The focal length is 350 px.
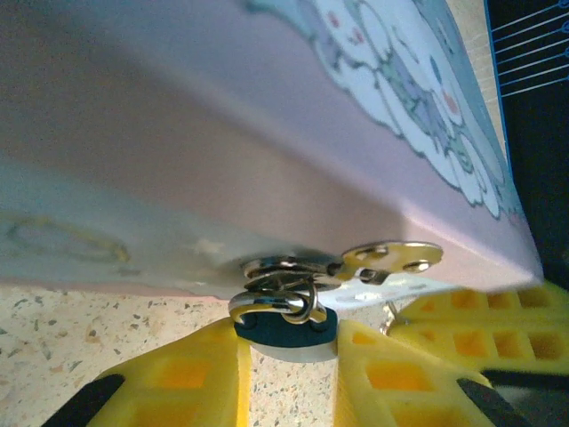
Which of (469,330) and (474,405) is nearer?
(474,405)

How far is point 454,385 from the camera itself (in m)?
0.060

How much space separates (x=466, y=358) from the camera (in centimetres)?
12.3

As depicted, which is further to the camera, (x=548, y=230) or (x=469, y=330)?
(x=548, y=230)

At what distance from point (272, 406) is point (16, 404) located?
99mm

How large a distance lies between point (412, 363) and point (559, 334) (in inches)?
3.35

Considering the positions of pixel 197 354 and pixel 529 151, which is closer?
pixel 197 354

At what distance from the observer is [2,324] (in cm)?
9.2

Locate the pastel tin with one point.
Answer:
[267,132]

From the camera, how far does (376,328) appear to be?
0.222 metres

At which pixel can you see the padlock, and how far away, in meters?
(284, 331), 0.081 meters

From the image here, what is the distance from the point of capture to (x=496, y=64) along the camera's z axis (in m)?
0.588

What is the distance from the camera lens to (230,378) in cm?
6.5

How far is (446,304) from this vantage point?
0.140 m

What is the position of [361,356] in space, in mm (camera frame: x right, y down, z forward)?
(16, 29, 70)

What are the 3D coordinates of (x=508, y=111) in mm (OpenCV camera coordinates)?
(386, -175, 590)

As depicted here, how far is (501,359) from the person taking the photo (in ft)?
0.389

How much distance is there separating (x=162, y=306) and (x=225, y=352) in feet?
0.200

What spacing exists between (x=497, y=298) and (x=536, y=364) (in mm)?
26
